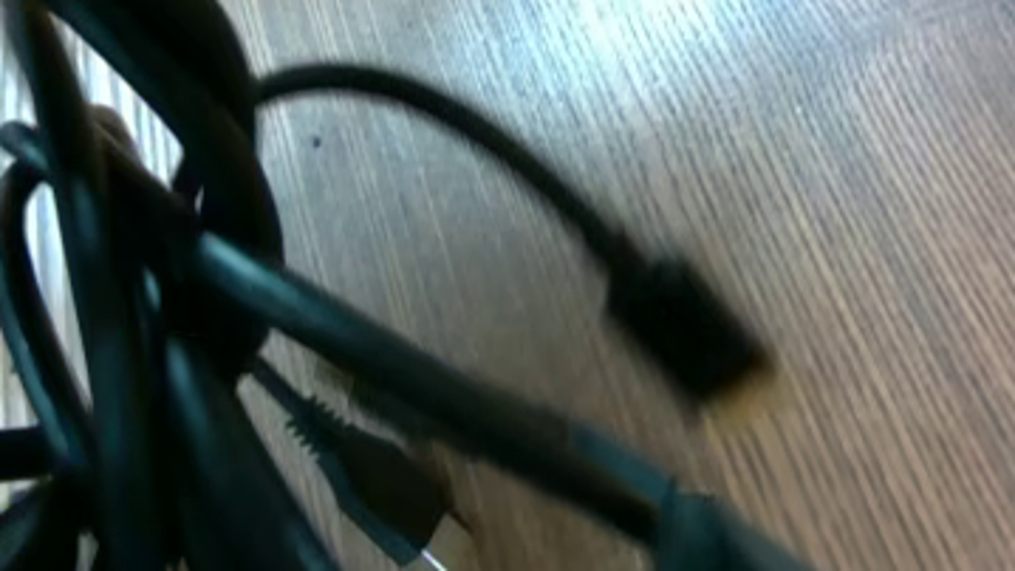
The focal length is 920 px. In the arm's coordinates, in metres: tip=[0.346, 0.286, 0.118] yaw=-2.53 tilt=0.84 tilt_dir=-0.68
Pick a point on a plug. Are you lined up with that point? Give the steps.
Plug: pixel (665, 306)
Where the gripper would land if lowered straight down: (376, 537)
Offset right in the image ≈ 0.031 m
Offset up in the image ≈ 0.054 m
Image right, in the arm's axes = (cos(yaw), sin(yaw)) = (cos(-2.53), sin(-2.53)) = (-0.819, -0.574)
Image up, in the arm's axes = (-sin(yaw), cos(yaw)) = (0.574, -0.819)
Move = offset right · image right + offset up · image up = 0.031 · (-0.819, -0.574) + 0.054 · (0.574, -0.819) = (0.006, -0.062) m
Goal = tip + move = (0.346, 0.286) + (0.006, -0.062) = (0.352, 0.224) m
Distance to move = √(0.006² + (-0.062)²) = 0.062 m
Lined up (within 0.02 m)? 0.062 ≥ 0.02, so no
